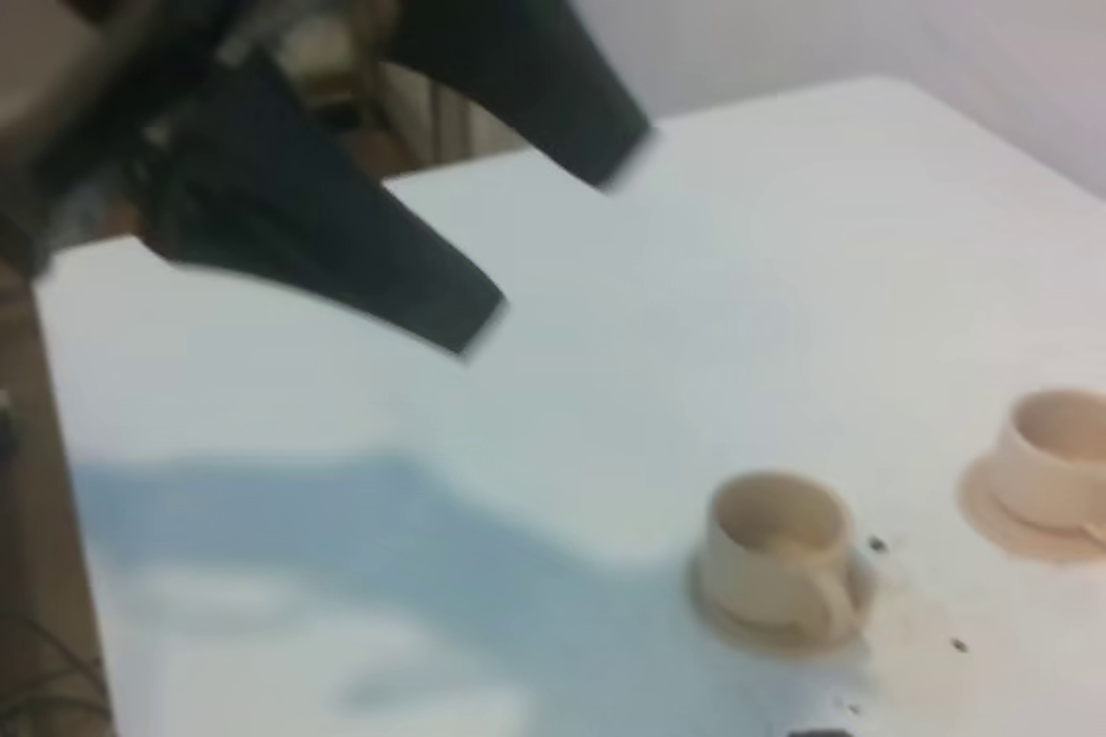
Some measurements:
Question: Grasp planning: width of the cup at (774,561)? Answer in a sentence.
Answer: Width-wise, the cup at (774,561) comes in at 5.5 centimeters.

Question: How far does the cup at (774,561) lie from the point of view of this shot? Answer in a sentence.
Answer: Along the camera's viewing axis, the cup at (774,561) is 45.9 centimeters out.

